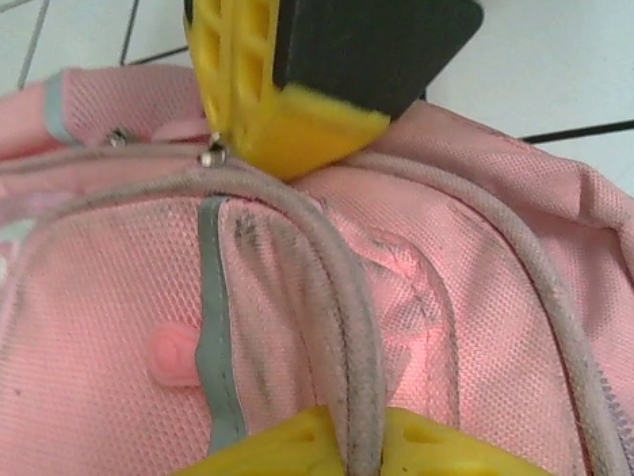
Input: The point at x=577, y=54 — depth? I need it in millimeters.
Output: 214mm
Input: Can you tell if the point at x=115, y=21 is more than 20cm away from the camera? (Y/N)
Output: Y
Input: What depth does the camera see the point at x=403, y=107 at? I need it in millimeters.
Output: 133mm
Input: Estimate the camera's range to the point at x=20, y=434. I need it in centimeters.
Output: 14.6cm
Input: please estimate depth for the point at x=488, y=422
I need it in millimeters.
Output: 106mm
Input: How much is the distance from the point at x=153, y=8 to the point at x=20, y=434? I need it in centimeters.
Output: 29.5cm
